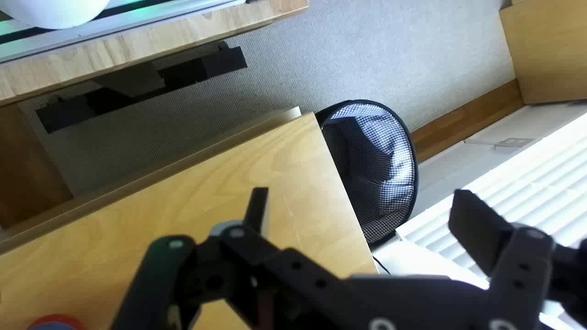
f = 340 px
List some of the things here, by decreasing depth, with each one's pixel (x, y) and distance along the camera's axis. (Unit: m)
- black mesh basket: [372, 151], 1.012 m
- white slatted vent: [543, 187], 0.937 m

